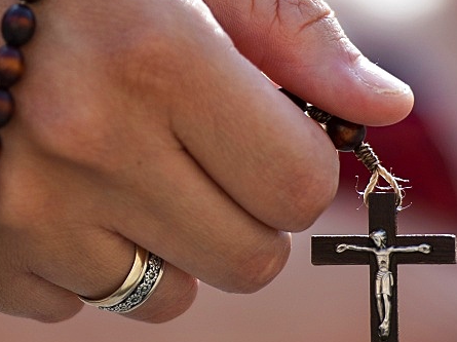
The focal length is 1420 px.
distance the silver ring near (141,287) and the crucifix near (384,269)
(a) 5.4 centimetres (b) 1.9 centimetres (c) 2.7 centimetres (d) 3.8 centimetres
a
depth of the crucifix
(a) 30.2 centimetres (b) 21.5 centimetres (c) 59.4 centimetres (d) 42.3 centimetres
a
